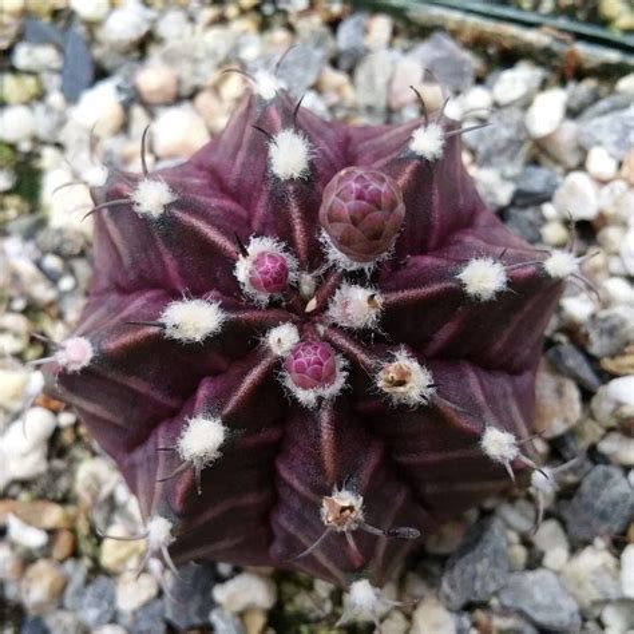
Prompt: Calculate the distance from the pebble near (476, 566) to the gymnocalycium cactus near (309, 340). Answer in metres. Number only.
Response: 0.049

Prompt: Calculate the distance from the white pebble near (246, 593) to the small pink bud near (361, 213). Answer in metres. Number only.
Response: 0.070

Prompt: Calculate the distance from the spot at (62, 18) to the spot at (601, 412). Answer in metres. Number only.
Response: 0.098

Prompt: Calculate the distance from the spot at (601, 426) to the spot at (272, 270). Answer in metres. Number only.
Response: 0.061

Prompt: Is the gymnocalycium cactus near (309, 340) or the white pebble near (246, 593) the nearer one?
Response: gymnocalycium cactus

